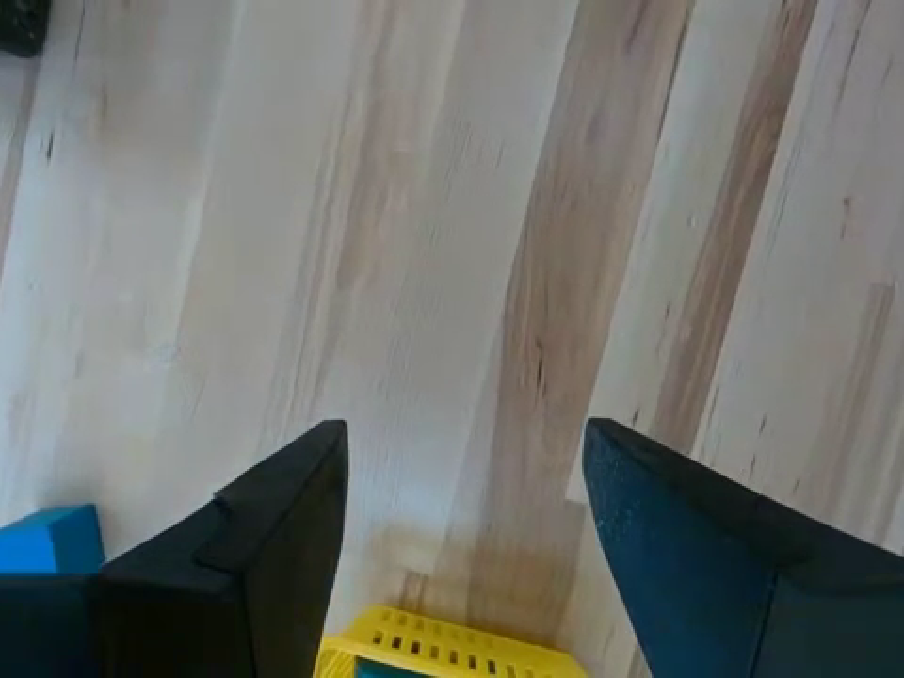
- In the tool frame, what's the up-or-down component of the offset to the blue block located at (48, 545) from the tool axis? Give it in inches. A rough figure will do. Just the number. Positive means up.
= -4
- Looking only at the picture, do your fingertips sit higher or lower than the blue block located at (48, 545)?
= higher
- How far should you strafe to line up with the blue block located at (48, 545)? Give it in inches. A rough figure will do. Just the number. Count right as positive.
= -6
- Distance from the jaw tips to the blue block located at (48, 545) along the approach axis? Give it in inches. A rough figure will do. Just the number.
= 4
